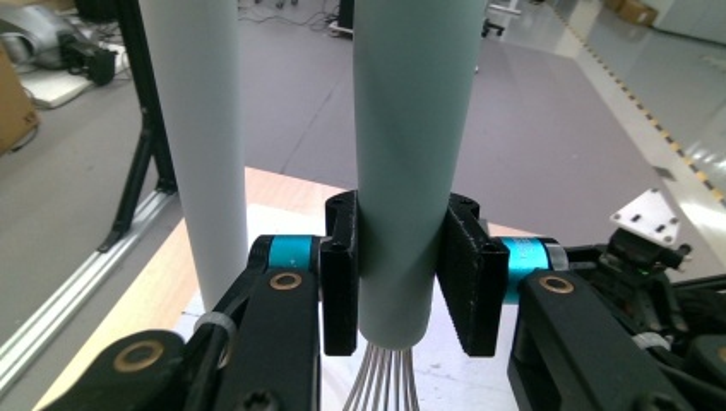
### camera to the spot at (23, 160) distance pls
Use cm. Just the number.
139

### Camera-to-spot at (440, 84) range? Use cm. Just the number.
7

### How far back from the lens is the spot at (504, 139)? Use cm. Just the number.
220

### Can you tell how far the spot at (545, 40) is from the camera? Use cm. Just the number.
399

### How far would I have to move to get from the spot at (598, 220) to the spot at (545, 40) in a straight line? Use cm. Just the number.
299

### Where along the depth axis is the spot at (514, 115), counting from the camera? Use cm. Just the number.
247

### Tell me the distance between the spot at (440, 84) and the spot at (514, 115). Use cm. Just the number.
266

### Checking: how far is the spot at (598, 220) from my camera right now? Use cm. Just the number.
179

